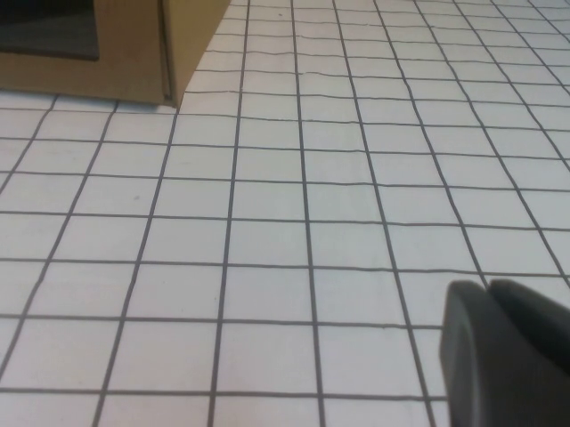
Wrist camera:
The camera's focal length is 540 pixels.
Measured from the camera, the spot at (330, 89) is four hundred sixty-nine millimetres away.
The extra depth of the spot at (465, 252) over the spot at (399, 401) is seventy-seven millimetres.
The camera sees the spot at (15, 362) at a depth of two hundred forty-eight millimetres.
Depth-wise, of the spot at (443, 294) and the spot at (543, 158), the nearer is the spot at (443, 294).
